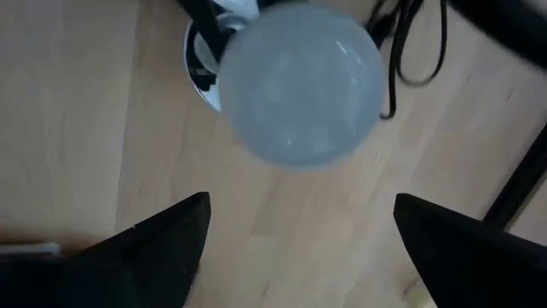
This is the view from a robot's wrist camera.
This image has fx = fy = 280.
For the TCP to aim directly at the lightbulb at (301, 33), the required in-plane correction is 0cm to the left and 6cm up.
